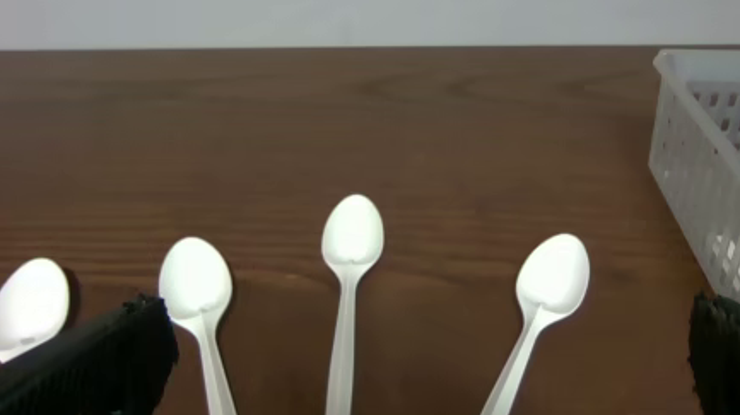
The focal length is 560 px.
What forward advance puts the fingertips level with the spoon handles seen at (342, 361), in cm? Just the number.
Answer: 12.7
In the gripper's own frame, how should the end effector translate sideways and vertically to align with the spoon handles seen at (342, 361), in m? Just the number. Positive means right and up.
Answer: [-0.041, -0.152]
